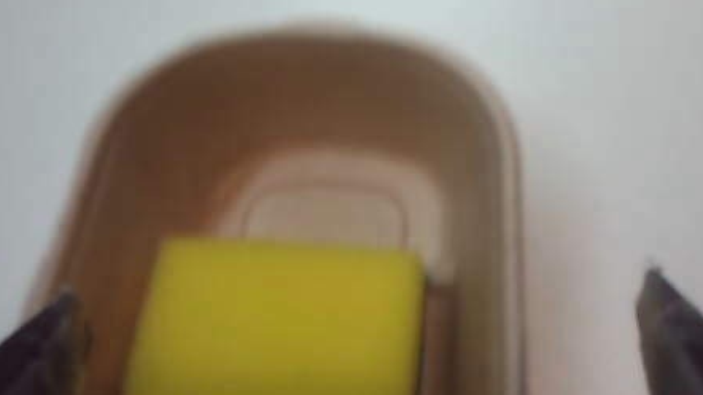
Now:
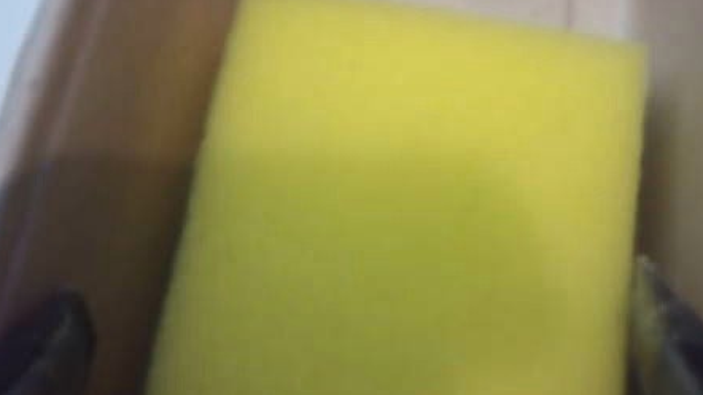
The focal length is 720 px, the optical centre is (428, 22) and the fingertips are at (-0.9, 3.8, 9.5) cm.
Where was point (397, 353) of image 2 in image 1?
out of view
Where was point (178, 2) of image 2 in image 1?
[130, 254]
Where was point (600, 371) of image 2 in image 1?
out of view
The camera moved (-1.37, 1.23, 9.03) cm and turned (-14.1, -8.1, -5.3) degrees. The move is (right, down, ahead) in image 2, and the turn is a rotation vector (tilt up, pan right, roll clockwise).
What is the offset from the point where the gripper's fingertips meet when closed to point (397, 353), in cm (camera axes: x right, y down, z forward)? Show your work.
Match in image 1: out of view, so can't triangulate
Depth by eye ≈ 9.9 cm
Right of the camera = (x - centre x) · depth / focal length = (397 - 428) · 9.9 / 720 = -0.4 cm
Down from the camera = (y - centre y) · depth / focal length = (353 - 22) · 9.9 / 720 = 4.6 cm
Offset = (right, down, depth) - fingertips = (-0.4, 4.6, 9.9) - (-0.9, 3.8, 9.5) = (0.5, 0.8, 0.4) cm
Between the fingers? yes
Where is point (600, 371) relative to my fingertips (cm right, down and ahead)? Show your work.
Match in image 1: out of view, so can't triangulate
Depth by eye ≈ 9.6 cm
Right of the camera = (x - centre x) · depth / focal length = (600 - 428) · 9.6 / 720 = 2.3 cm
Down from the camera = (y - centre y) · depth / focal length = (371 - 22) · 9.6 / 720 = 4.7 cm
Offset = (right, down, depth) - fingertips = (2.3, 4.7, 9.6) - (-0.9, 3.8, 9.5) = (3.2, 0.9, 0.1) cm
Between the fingers? maybe
